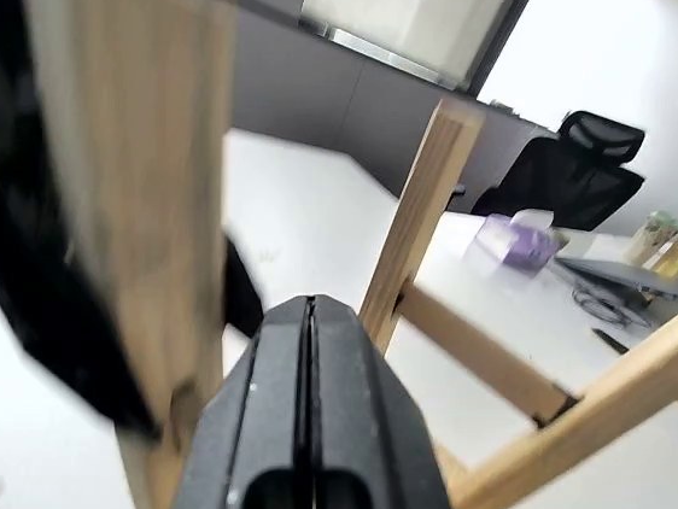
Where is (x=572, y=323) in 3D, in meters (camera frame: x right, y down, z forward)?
(0.386, 0.116, 0.621)

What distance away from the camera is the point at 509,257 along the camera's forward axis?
74.2 cm

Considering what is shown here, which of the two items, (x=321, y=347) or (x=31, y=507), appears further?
(x=31, y=507)

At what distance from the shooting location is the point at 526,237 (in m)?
0.743

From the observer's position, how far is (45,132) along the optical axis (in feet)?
0.277

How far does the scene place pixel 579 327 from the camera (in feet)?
2.021

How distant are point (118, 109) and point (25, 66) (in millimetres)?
27

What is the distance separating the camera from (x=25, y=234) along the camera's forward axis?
0.093m

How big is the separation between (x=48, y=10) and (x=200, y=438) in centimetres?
8.5

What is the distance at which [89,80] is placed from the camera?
0.076 m

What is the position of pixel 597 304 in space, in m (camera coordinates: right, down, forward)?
(0.497, 0.098, 0.725)

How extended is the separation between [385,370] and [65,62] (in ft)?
0.286

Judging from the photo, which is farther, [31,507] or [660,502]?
[660,502]

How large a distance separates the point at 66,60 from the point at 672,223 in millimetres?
1371

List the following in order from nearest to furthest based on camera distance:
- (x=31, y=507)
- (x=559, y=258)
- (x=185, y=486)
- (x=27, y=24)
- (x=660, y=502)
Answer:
(x=185, y=486) < (x=27, y=24) < (x=31, y=507) < (x=660, y=502) < (x=559, y=258)

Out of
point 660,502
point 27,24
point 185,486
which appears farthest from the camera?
point 660,502

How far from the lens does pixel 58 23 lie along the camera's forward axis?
0.232ft

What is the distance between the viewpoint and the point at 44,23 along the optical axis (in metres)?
0.072

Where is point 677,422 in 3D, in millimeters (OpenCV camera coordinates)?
(427, 213, 464)

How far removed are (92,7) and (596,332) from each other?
74.8cm

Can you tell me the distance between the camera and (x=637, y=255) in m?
1.100

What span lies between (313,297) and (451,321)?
121mm

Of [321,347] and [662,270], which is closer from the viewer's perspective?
[321,347]
